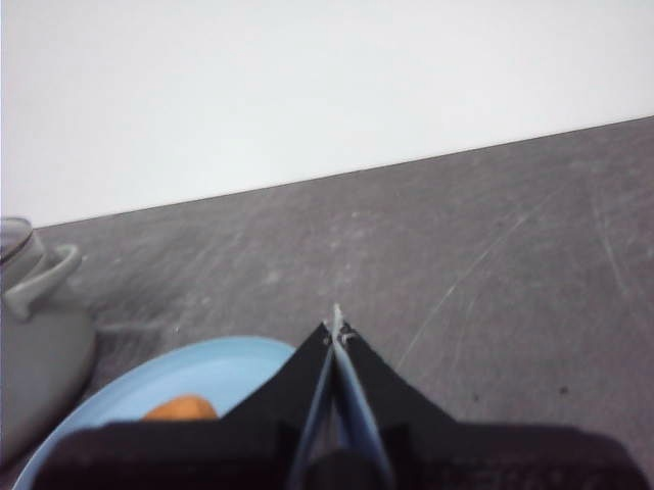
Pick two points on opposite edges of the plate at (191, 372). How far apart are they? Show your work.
Real size: about 17.0 cm
Edge pixels: (43, 442), (291, 347)
Size in the image = sqrt((291 - 43)^2 + (442 - 347)^2) = 266 px
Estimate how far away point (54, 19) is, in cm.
70.7
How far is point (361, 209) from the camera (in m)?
0.557
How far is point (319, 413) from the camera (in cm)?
9.7
